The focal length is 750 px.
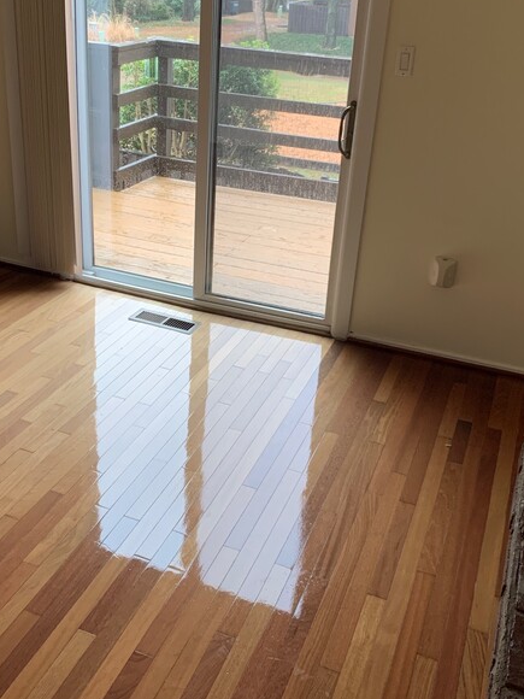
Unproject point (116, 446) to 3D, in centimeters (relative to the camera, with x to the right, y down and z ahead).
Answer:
(-55, 36, 281)

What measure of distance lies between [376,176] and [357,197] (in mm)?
126

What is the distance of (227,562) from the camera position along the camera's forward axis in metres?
2.35

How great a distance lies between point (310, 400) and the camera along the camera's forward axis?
319 cm

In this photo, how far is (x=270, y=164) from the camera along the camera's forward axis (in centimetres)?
353

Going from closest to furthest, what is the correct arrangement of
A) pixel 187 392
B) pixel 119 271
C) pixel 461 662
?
pixel 461 662 → pixel 187 392 → pixel 119 271

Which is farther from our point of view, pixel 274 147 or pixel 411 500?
pixel 274 147

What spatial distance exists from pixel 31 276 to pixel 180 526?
86.1 inches

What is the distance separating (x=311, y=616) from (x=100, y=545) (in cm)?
68

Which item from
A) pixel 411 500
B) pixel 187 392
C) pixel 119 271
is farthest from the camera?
pixel 119 271

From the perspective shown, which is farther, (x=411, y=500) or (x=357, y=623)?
(x=411, y=500)

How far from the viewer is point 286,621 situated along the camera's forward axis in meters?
2.18

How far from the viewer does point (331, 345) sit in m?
3.65

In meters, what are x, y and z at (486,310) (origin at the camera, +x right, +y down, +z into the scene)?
(1.02, -0.18, 3.42)

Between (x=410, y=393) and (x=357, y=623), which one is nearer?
(x=357, y=623)

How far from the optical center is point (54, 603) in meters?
2.16

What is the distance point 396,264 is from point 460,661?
184 centimetres

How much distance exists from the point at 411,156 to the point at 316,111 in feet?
1.58

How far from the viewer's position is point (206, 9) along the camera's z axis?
10.7 feet

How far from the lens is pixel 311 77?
3.27 meters

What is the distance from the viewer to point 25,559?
229cm

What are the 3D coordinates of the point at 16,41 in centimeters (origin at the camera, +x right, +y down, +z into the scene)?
(-123, -154, 359)

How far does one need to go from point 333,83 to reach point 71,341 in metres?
1.68
